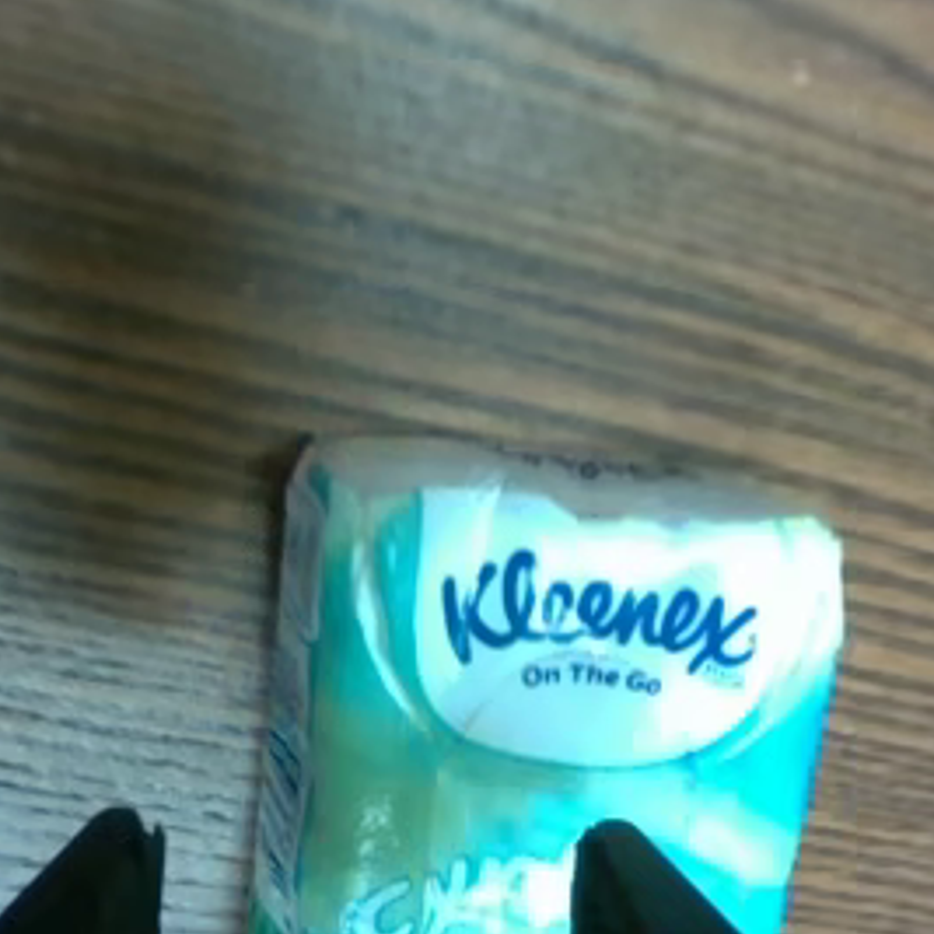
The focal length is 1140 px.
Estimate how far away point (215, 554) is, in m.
0.121
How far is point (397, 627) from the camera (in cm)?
9.9
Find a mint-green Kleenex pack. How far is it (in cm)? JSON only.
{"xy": [561, 620], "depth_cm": 10.0}
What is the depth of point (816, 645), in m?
0.108
